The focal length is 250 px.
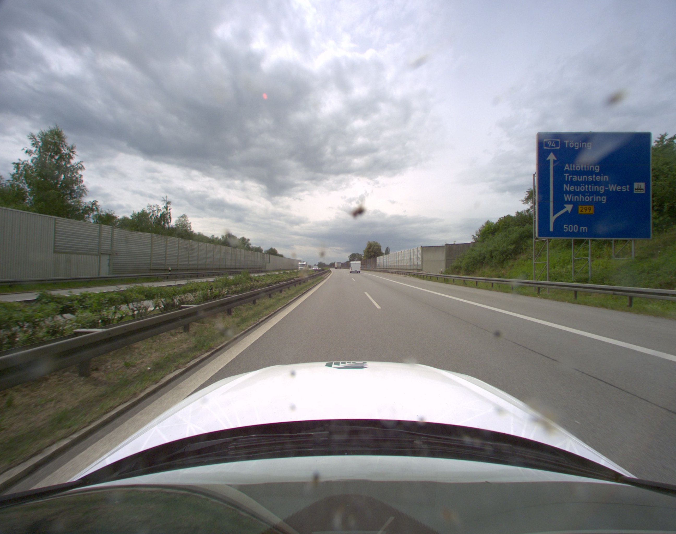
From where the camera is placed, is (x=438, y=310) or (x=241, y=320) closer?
(x=241, y=320)

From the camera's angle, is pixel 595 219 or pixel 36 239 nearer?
pixel 595 219

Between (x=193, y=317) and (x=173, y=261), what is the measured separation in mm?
27899

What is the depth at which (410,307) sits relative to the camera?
31.1ft

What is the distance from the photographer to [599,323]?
21.1 ft

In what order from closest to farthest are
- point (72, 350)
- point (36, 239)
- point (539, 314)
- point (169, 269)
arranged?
point (72, 350)
point (539, 314)
point (36, 239)
point (169, 269)

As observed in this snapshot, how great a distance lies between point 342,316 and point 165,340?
4.59m

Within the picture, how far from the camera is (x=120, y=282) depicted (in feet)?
64.4

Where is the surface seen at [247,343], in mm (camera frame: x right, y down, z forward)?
(-1943, 1565, 5159)

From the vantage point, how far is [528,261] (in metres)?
20.6

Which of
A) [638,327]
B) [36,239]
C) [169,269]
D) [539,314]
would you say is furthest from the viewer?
[169,269]

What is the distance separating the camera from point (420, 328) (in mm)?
6151

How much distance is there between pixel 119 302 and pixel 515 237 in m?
28.6

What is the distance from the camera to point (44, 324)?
306cm

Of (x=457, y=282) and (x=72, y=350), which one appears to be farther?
(x=457, y=282)

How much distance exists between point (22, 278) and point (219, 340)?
19342 mm

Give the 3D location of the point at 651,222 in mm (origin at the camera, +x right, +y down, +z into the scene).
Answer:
(16530, -2263, 13529)

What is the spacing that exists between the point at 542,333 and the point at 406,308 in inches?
168

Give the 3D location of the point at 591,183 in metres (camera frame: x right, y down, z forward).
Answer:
(13.39, -4.37, 13.65)

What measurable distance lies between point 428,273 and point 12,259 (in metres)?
32.0

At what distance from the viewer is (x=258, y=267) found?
57.2 meters

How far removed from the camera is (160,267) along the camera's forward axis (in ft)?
84.7

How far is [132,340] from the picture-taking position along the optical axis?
3483 mm
